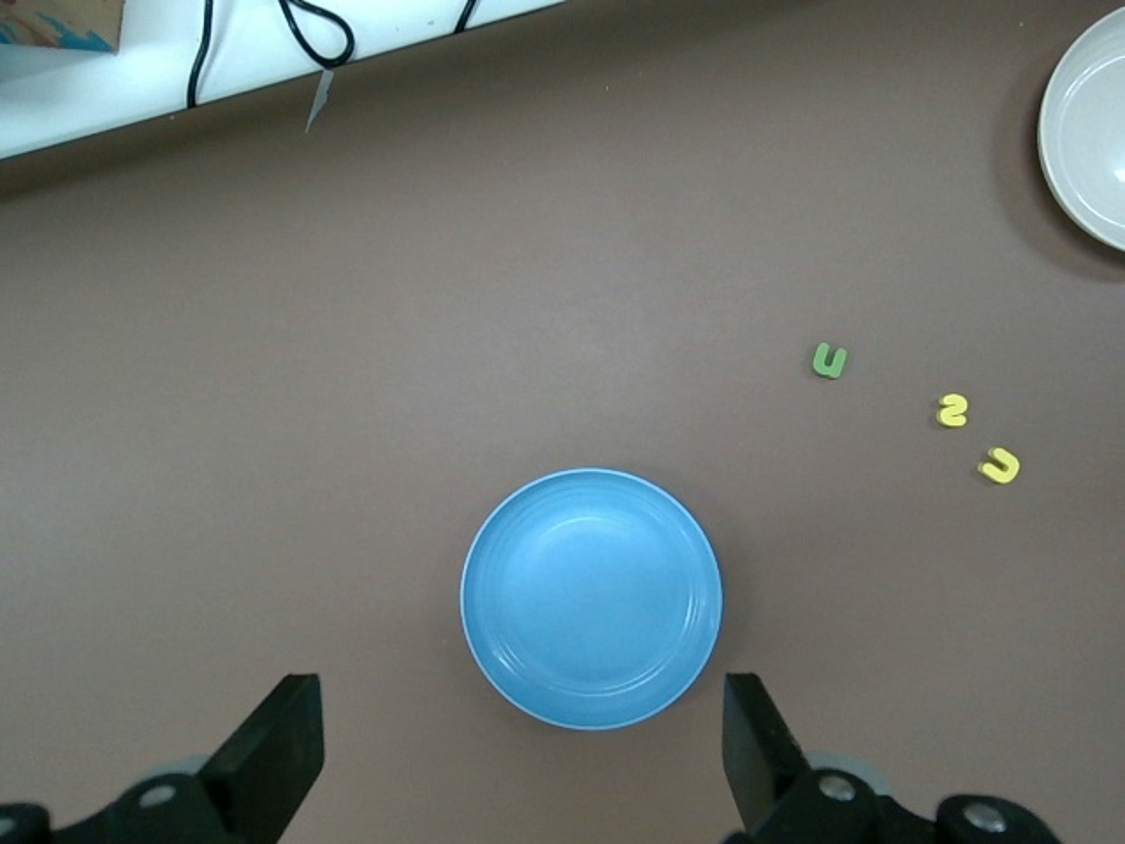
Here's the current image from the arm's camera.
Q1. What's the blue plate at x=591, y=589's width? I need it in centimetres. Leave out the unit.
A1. 20

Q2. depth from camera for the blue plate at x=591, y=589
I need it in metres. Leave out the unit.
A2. 0.53

